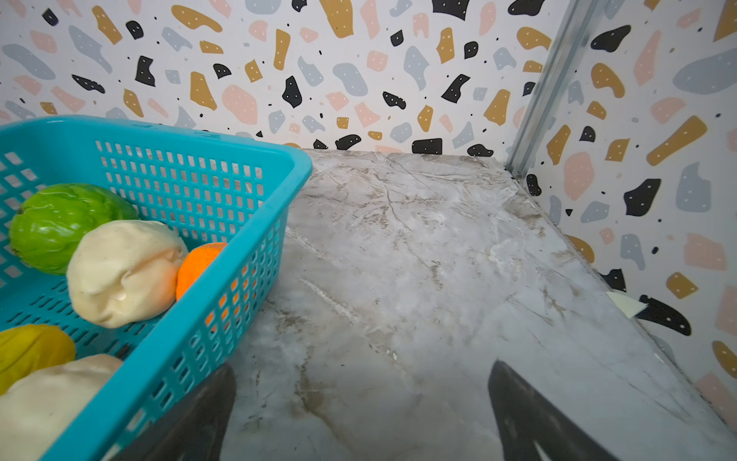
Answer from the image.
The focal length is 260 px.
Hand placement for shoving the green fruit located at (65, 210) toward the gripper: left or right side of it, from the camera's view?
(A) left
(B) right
A
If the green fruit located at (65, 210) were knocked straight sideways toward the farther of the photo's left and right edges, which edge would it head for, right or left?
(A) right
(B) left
A
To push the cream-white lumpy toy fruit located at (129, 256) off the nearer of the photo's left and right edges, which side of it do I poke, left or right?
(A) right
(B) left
A
